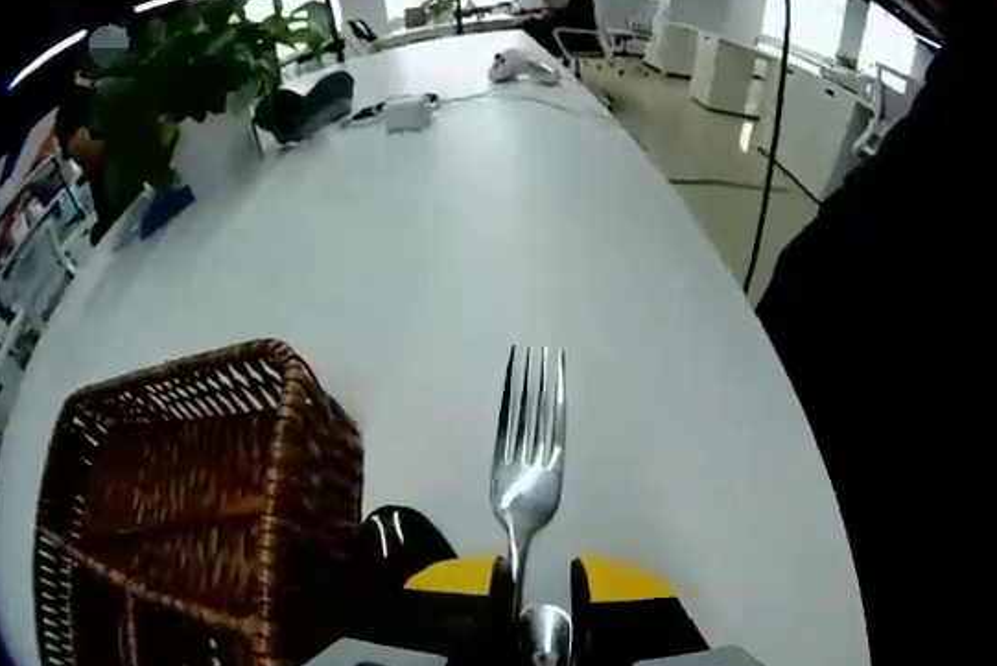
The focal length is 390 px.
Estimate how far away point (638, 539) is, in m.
0.13
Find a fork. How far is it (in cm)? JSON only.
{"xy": [531, 423], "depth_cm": 15.4}
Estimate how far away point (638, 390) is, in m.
0.16
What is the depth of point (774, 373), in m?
0.17
